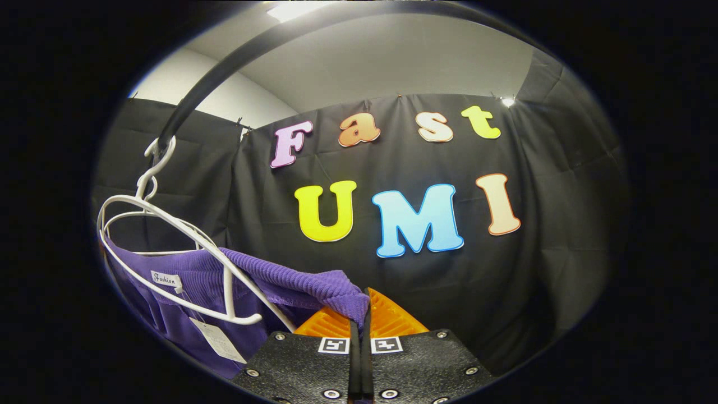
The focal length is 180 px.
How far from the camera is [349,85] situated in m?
2.269

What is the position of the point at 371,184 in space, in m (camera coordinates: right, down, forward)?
(0.059, -0.116, 0.833)

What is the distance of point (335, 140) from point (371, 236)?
25.10 inches

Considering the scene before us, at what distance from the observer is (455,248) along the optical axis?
2.127 feet

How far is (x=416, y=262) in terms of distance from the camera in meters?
0.682

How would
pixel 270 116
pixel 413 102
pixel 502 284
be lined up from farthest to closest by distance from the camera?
pixel 270 116 > pixel 413 102 > pixel 502 284

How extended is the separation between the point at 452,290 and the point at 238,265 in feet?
2.557

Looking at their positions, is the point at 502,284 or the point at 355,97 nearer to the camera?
the point at 502,284

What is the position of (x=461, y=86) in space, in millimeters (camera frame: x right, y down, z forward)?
(1688, -2244, 1942)

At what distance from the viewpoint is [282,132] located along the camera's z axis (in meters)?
1.083

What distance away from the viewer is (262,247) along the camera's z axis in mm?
886

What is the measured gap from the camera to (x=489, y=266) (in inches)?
23.23

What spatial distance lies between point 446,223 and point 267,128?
4.570 feet

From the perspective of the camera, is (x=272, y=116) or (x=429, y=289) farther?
(x=272, y=116)

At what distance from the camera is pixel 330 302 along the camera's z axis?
0.105 metres

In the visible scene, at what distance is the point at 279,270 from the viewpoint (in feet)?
0.390

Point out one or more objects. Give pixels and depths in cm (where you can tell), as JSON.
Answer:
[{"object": "white hanger", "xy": [184, 247]}, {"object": "rail", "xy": [224, 68]}, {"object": "purple garment", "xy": [291, 284], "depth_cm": 11.2}, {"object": "tag", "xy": [216, 339]}]

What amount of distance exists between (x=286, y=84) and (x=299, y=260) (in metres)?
2.878
